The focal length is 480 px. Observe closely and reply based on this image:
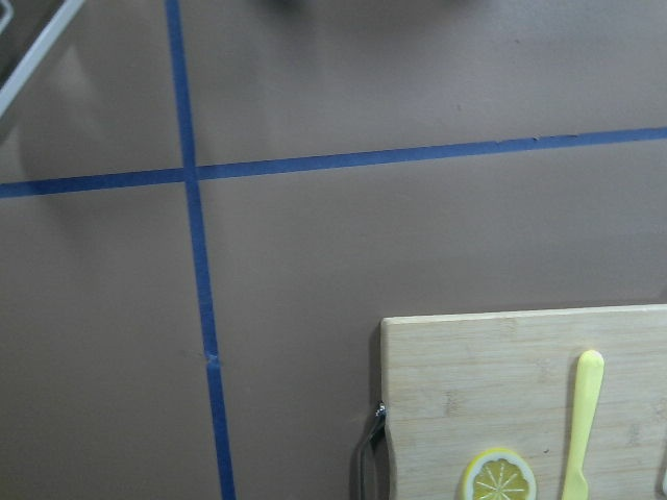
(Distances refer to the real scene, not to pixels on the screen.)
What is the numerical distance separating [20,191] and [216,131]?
140 mm

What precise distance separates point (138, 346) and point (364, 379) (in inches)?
6.56

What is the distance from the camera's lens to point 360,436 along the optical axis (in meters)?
0.37

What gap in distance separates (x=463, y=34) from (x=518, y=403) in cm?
28.8

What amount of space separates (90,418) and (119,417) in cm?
2.0

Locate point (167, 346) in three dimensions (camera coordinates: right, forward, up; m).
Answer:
(-0.120, 0.348, -0.067)

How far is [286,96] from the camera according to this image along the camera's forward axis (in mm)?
358

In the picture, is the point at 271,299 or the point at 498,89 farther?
the point at 498,89

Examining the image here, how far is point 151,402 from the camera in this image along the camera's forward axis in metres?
0.35

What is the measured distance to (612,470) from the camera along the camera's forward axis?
15.00 inches

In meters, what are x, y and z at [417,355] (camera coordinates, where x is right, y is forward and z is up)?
(0.062, 0.359, -0.076)

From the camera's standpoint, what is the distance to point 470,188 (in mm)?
379

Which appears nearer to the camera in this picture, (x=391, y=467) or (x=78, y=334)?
(x=78, y=334)

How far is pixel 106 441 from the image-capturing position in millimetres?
342

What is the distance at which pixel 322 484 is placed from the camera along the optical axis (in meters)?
0.36

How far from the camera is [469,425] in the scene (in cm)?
36.4

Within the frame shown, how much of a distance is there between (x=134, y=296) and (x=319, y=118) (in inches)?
7.32

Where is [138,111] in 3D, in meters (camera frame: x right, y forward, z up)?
(-0.139, 0.344, 0.100)

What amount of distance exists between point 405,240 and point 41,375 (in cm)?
27.8

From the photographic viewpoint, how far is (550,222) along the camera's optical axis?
388mm

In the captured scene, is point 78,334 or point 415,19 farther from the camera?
point 415,19
